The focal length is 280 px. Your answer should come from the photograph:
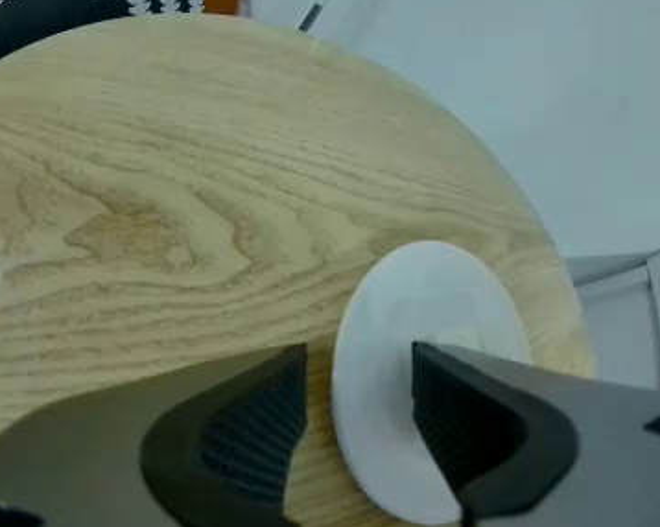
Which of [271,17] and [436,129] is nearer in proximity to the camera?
[436,129]

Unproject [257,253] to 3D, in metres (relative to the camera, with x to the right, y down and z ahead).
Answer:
(-0.031, -0.004, 0.120)

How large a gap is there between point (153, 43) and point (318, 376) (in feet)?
0.650

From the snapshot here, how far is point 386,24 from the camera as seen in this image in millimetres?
421

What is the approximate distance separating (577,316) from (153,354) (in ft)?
1.248

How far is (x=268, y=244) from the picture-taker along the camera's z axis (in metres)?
0.123

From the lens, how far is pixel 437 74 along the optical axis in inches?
18.00

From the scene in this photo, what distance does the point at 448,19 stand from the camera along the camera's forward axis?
358mm

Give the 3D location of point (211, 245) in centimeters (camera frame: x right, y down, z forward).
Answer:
(-4.9, -0.6, 11.1)

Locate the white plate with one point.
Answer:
(423, 293)

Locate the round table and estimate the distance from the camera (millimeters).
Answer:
[109,203], 96 millimeters

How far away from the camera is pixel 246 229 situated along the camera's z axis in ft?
0.394

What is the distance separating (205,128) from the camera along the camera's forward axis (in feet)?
0.403

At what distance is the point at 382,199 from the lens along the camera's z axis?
16.2 cm

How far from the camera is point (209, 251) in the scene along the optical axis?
0.111m

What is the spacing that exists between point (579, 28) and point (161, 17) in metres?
0.595

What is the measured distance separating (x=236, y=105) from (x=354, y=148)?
0.076 metres

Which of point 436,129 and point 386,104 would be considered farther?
point 436,129

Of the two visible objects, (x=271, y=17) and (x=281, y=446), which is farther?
(x=271, y=17)
